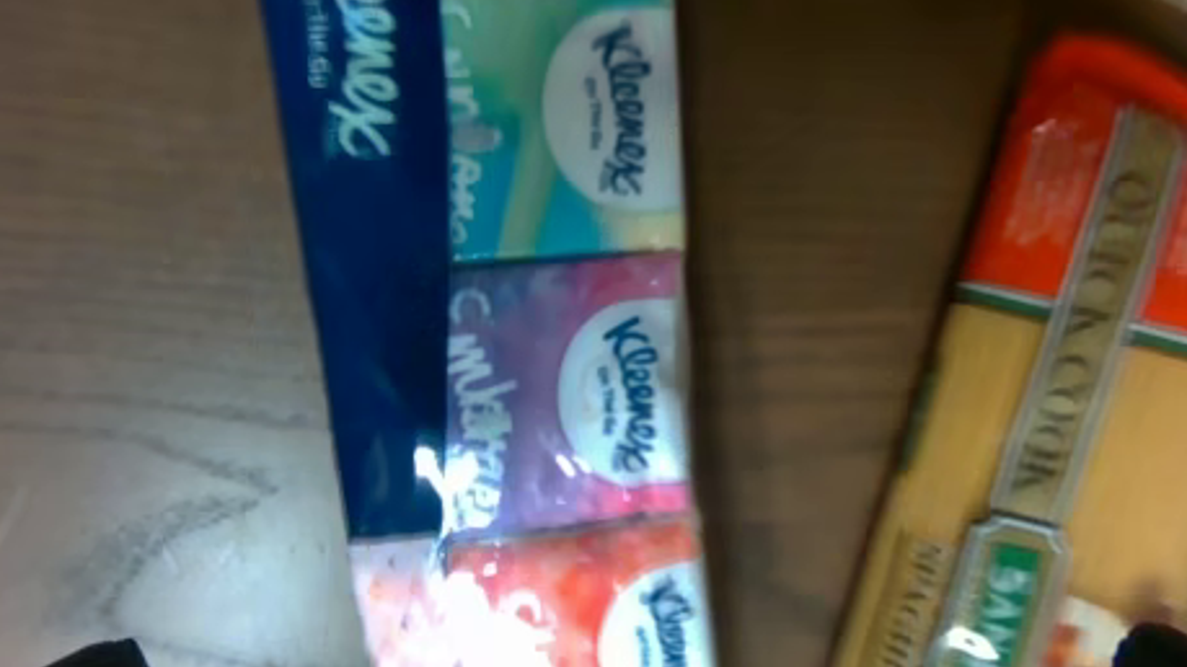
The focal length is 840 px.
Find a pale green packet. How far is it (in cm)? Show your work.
Pixel: (565, 117)
Endpoints: (450, 120), (679, 109)
Apparent size = √((679 − 450)² + (120 − 109)²) = 229 px
Real size ≈ 4.2 cm
Depth = focal length × real size / apparent size = 840 × 4.2 / 229 = 15.4 cm
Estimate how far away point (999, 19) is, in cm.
21.1
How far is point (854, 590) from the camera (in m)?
0.237
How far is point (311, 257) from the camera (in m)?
0.154
